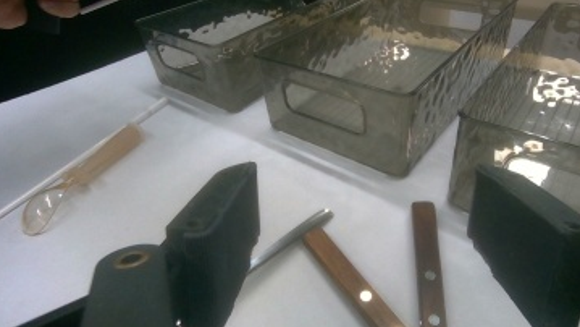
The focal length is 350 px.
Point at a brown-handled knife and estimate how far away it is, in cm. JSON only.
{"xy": [427, 246], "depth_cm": 22.0}
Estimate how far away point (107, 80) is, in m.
0.472
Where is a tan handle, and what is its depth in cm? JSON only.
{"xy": [126, 138], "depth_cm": 33.7}
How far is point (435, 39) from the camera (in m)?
0.468
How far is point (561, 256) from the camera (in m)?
0.066
